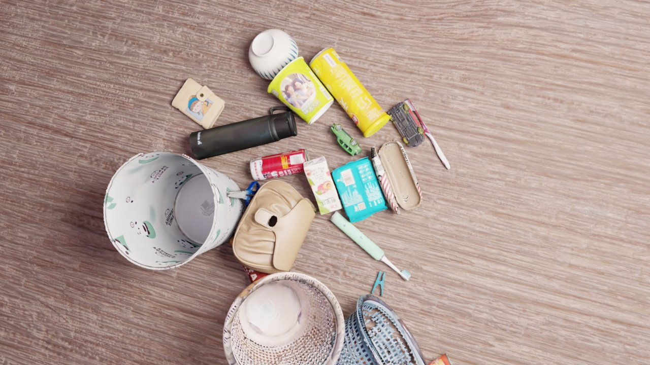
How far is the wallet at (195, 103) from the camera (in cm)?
113.0
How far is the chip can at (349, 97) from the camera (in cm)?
105.4
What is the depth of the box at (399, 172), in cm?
103.2
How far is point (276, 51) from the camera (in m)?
1.04
